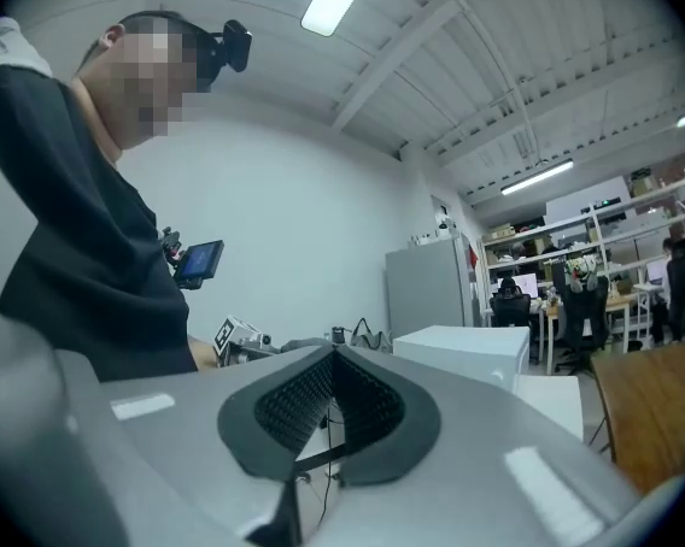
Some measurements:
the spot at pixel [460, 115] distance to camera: 131.1 cm
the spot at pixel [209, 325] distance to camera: 79.3 cm
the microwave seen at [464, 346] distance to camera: 49.8 cm
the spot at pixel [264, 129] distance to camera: 106.5 cm
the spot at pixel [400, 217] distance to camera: 169.5 cm
